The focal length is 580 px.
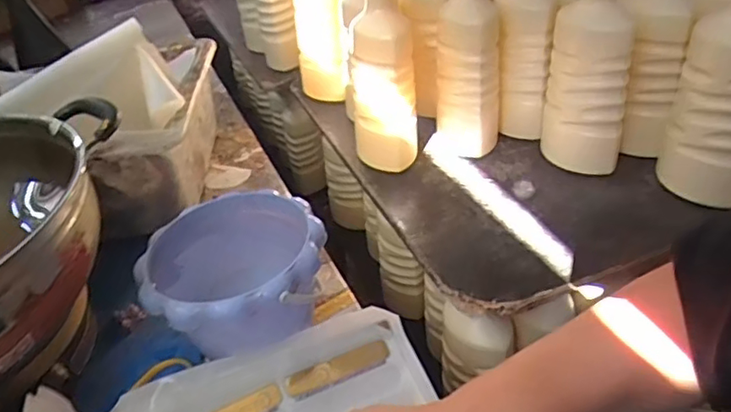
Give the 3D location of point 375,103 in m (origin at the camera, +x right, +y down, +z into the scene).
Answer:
(0.011, -0.118, 0.669)

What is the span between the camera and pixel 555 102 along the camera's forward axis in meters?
0.637

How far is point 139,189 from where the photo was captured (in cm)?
65.3

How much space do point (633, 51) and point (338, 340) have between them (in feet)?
1.377

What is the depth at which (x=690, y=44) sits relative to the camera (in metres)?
0.592

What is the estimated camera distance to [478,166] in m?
0.709

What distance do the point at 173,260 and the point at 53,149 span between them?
0.157m

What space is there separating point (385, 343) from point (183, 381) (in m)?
0.173

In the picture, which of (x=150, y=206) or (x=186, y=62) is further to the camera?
(x=186, y=62)

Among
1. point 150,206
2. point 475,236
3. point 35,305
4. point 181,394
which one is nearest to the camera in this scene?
point 35,305

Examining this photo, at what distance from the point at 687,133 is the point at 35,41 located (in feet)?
3.287

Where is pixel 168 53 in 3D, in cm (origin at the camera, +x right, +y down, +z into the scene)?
(-29.0, -22.4, 85.8)

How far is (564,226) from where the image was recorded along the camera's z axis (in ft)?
1.980

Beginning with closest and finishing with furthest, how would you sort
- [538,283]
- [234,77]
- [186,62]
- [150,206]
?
[538,283] < [150,206] < [186,62] < [234,77]

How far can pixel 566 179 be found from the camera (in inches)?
26.57

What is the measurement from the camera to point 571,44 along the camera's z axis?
59.5cm

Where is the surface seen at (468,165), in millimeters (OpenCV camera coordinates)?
(125, -49, 708)

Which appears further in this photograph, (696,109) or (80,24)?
(80,24)

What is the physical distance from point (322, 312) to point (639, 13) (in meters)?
0.452

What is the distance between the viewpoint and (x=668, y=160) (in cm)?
60.1

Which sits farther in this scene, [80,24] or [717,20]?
[80,24]

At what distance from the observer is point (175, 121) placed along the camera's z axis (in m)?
0.645

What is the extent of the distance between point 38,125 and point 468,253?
0.434 metres
